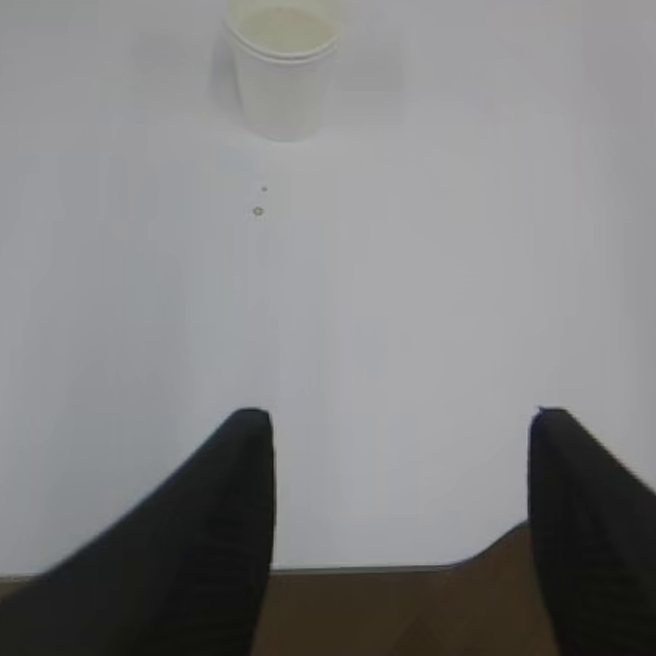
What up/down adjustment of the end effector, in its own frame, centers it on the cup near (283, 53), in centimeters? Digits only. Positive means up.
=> 3.4
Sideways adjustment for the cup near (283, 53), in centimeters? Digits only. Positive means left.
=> 6.5
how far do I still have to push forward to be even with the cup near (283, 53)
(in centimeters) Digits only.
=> 34.1
